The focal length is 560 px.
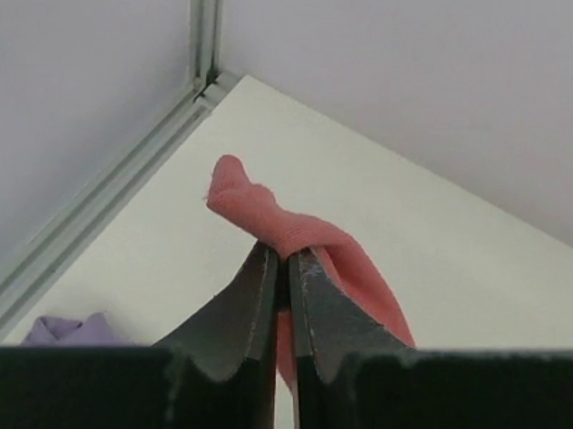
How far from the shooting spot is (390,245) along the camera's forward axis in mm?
645

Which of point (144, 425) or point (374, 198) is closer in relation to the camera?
point (144, 425)

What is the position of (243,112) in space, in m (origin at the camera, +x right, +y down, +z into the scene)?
(-0.055, -0.132, 0.716)

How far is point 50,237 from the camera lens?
2.004 feet

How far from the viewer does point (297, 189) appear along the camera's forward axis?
0.67 metres

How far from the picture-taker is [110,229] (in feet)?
1.99

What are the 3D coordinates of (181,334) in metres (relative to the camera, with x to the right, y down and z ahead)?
(-0.016, 0.018, 0.084)

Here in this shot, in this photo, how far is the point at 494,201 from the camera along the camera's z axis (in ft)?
2.31

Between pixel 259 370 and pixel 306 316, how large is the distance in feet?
0.09

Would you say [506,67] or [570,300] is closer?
[506,67]

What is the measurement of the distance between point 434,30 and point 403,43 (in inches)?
1.60

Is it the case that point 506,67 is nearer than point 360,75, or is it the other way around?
point 506,67

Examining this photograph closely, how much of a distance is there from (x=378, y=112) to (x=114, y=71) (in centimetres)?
31.6

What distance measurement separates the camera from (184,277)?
58.9 cm

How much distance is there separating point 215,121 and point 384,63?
0.729 ft

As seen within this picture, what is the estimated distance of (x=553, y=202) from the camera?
0.66 m

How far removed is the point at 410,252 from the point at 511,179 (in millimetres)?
154

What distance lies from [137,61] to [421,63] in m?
0.32

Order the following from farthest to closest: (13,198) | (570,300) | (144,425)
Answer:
1. (570,300)
2. (13,198)
3. (144,425)

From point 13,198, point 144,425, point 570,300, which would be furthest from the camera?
point 570,300

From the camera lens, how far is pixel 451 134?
0.66m

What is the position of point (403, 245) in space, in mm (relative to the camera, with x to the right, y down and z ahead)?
(135, 35, 647)

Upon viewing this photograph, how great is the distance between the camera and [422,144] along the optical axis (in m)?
0.69
